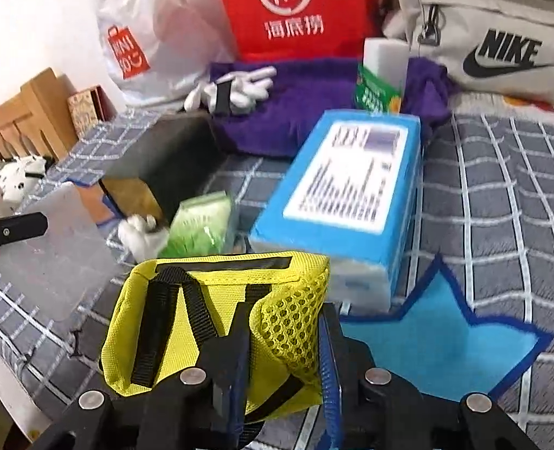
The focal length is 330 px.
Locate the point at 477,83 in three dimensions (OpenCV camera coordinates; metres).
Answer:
(0.275, -0.195, 0.370)

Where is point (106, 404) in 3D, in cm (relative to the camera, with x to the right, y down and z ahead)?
(-4.1, 4.2, 6.4)

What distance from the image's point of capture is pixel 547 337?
0.495ft

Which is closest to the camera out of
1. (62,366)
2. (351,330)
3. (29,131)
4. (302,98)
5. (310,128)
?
(351,330)

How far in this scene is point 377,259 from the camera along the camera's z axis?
0.174m

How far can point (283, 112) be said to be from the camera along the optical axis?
1.389 ft

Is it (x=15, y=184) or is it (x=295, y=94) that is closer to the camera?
(x=295, y=94)

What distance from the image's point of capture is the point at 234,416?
69 mm

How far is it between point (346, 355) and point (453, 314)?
0.462 ft

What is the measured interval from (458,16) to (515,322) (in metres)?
0.387

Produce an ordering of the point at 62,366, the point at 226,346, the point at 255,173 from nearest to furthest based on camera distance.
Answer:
1. the point at 226,346
2. the point at 62,366
3. the point at 255,173

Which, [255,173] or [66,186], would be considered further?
[255,173]

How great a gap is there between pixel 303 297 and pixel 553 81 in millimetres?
471

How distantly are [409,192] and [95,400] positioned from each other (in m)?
0.206

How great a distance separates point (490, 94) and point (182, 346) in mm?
483

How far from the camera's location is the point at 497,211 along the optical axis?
0.753 ft

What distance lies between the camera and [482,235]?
223 millimetres

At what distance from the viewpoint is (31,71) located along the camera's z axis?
87.4 centimetres

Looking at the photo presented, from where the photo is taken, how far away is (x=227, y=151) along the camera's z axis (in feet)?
1.240

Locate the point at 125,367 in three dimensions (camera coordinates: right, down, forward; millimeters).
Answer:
(-67, 62, 126)

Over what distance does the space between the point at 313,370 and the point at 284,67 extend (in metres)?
0.482

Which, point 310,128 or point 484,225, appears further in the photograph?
point 310,128

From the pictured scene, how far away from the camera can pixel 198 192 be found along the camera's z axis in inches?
13.57
